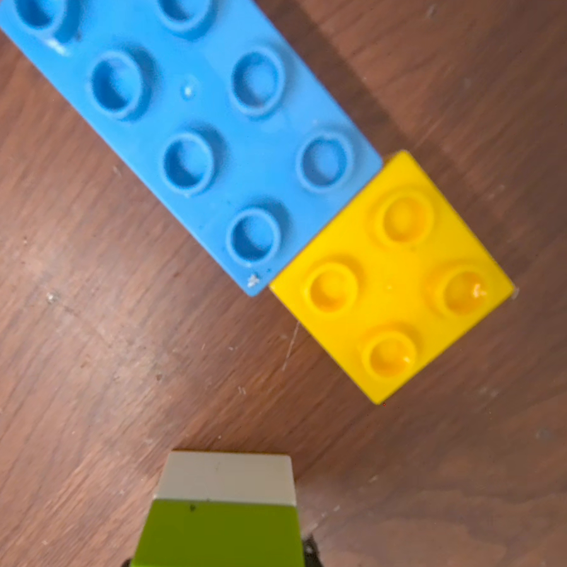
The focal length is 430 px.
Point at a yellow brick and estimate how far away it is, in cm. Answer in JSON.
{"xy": [393, 282], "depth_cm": 7.1}
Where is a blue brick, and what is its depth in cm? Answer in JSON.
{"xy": [163, 53], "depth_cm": 6.5}
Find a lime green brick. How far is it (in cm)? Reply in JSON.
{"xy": [217, 566], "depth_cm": 7.5}
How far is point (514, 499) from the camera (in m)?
0.104
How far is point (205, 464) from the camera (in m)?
0.101
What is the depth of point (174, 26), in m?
0.062
